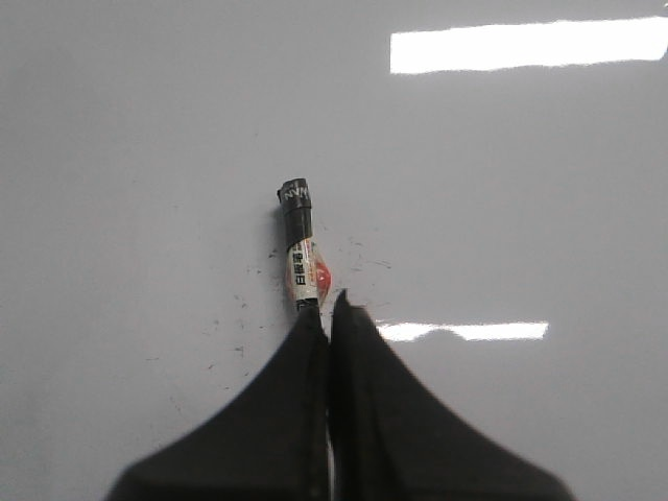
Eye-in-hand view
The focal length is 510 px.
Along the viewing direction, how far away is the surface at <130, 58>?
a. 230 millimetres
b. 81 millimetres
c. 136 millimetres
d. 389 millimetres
d.
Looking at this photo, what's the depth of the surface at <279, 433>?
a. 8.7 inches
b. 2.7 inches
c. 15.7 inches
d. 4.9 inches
b.
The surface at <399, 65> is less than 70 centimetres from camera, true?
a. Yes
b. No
a.
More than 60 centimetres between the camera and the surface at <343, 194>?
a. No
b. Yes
a.
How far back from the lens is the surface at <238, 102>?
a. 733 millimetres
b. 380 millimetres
b.
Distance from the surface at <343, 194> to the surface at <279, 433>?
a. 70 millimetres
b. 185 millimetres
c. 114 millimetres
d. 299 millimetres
d.
